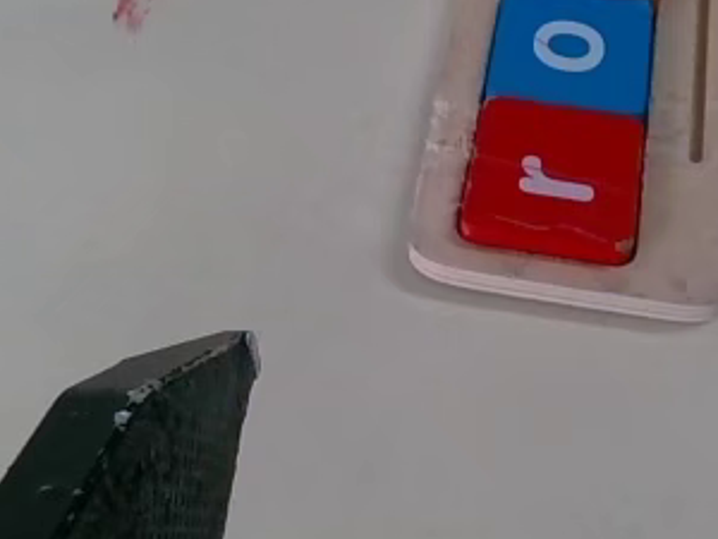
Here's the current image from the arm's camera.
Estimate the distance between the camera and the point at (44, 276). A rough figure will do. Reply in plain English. Around 177mm.
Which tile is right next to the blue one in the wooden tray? The red tile is right next to the blue one.
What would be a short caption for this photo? Number tiles in a wooden tray beside a dark gripper
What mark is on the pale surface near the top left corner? A reddish smudge
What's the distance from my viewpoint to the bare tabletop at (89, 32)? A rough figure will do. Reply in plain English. Roughly 204mm from the viewpoint.
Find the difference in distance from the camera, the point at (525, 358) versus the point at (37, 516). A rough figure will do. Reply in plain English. I'd say 96mm.
